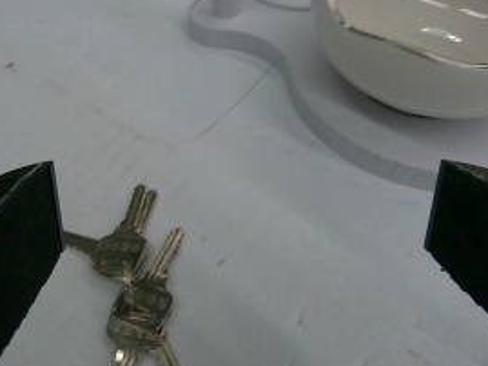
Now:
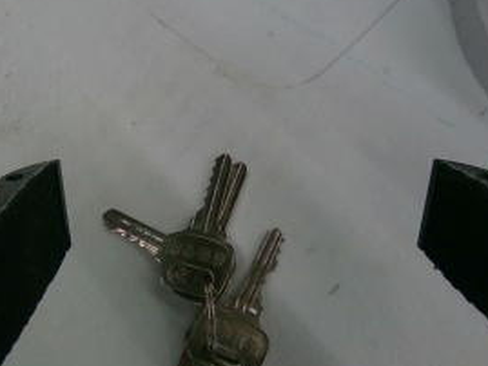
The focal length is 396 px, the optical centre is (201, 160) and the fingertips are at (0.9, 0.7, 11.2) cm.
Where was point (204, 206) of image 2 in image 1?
[126, 217]
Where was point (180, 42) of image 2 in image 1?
[110, 122]
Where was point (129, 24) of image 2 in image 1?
[75, 114]
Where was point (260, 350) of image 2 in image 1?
[165, 303]
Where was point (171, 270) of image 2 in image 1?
[101, 260]
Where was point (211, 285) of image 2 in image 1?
[129, 265]
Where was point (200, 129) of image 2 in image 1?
[124, 173]
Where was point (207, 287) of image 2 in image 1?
[126, 266]
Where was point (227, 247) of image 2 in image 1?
[142, 240]
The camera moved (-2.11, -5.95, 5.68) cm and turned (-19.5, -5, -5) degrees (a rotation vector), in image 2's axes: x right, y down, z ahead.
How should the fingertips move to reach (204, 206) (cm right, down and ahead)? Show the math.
Match in image 1: (126, 217)
Lens distortion: small
Corrected for the turn = (126, 217) rotated by (19.5, 5, 5) degrees = (162, 76)
Disparity in y = 76 - 206 = -130 px
Pixels from centre = 76 - 160 = -84 px
Depth = (focal length · move down - pixels from centre · move ahead) / disparity = (396 · (-5.95) - (-84) · 5.68) / (-130) = (-2356.2 - (-477.12)) / (-130) = -1879.08 / (-130) = 14.5 cm
Right of the camera = (x - centre x) · depth / focal length = (204 - 201) · 14.5 / 396 = 0.1 cm
Down from the camera = (y - centre y) · depth / focal length = (206 - 160) · 14.5 / 396 = 1.7 cm
From the fingertips = (right, down, depth) - fingertips = (0.1, 1.7, 14.5) - (0.9, 0.7, 11.2) = (-0.8, 1.0, 3.3) cm
Between the fingers? no
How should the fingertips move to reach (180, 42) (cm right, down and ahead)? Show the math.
Match in image 1: (110, 122)
Lens distortion: small
Corrected for the turn = (110, 122) rotated by (19.5, 5, 5) degrees = (149, -30)
Disparity in y = -30 - 42 = -72 px
Pixels from centre = -30 - 160 = -190 px
Depth = (focal length · move down - pixels from centre · move ahead) / disparity = (396 · (-5.95) - (-190) · 5.68) / (-72) = (-2356.2 - (-1079.2)) / (-72) = -1277 / (-72) = 17.7 cm
Right of the camera = (x - centre x) · depth / focal length = (180 - 201) · 17.7 / 396 = -0.9 cm
Down from the camera = (y - centre y) · depth / focal length = (42 - 160) · 17.7 / 396 = -5.3 cm
From the fingertips = (right, down, depth) - fingertips = (-0.9, -5.3, 17.7) - (0.9, 0.7, 11.2) = (-1.8, -6.0, 6.5) cm
Between the fingers? no
